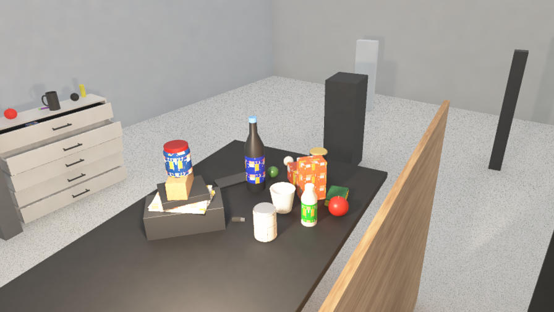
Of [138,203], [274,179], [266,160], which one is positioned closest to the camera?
[138,203]

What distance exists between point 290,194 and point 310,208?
101 millimetres

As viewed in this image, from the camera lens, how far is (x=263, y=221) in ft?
4.256

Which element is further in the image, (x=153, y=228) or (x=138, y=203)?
(x=138, y=203)

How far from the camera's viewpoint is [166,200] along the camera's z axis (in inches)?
51.96

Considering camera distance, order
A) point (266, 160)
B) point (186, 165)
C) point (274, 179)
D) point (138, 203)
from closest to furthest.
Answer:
point (186, 165) → point (138, 203) → point (274, 179) → point (266, 160)

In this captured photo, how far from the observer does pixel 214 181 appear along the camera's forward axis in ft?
5.553

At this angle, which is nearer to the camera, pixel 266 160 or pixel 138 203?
pixel 138 203

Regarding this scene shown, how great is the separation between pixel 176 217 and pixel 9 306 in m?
0.502

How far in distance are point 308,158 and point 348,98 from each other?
145.0 centimetres

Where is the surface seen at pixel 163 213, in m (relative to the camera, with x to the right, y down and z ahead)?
(-0.370, 0.189, 1.339)

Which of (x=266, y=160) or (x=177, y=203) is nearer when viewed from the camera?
(x=177, y=203)

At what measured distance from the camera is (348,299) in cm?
70.4

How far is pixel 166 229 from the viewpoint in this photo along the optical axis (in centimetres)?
135.4

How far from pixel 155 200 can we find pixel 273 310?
0.552 meters

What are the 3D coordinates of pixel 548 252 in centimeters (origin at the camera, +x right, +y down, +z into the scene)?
(83.7, 29.6, 126.5)

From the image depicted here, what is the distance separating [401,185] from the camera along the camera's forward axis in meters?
0.969

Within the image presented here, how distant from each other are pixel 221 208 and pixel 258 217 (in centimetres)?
14.4

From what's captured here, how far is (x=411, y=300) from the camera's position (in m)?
1.712

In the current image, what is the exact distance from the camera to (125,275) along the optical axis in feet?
3.965

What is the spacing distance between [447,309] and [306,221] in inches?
38.47

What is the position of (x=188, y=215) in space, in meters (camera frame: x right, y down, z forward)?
(-0.291, 0.194, 1.348)

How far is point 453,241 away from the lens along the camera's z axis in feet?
7.688
